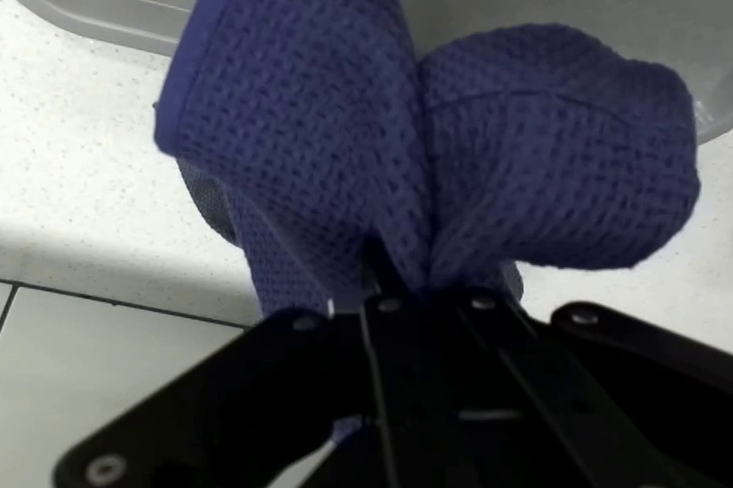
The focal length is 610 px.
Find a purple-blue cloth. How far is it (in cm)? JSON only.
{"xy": [498, 153], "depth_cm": 13.2}
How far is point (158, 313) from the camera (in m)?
0.54
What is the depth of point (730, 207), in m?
0.41
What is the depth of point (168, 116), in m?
0.15
